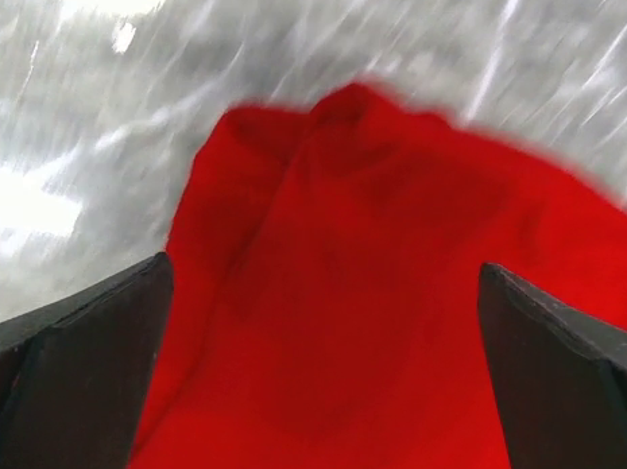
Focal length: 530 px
### how far forward along the gripper's axis is the red cloth near 321,398 relative to the finger tips
0.3 inches

### distance left right from fingers to the red cloth near 321,398?
Left: 0.2 inches

